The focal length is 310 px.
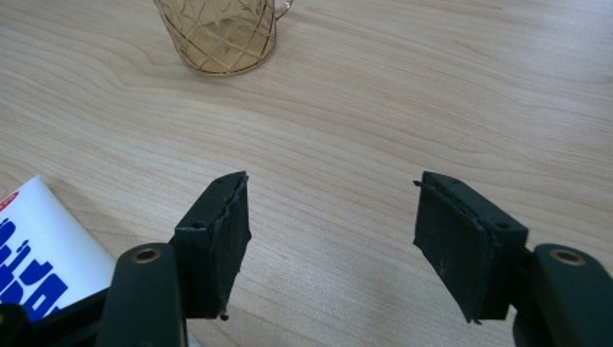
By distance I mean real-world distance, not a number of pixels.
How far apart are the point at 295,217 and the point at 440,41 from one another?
17.0 cm

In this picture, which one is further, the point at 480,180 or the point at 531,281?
the point at 480,180

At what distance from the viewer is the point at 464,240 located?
0.250 ft

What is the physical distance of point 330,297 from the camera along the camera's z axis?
5.20 inches

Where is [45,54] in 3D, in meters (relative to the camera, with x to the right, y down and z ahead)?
(-0.193, -0.089, 0.231)

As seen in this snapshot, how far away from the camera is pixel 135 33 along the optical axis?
9.50 inches

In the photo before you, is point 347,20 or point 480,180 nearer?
point 480,180

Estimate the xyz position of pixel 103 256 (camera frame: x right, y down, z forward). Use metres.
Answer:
(-0.081, 0.033, 0.125)

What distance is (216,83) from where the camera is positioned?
0.207 metres

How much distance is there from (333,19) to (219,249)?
22.3 centimetres

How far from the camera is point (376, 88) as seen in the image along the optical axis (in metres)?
0.199

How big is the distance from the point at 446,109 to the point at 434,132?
2.1 centimetres

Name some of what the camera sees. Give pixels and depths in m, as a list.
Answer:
- cup (220, 32): 0.189 m

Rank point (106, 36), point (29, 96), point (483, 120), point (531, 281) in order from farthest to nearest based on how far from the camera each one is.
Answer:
1. point (106, 36)
2. point (29, 96)
3. point (483, 120)
4. point (531, 281)

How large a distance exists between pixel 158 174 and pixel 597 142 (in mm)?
240

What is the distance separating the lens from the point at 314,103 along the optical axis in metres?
0.194

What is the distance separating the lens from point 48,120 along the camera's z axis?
0.194 m

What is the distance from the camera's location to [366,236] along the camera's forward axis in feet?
0.479
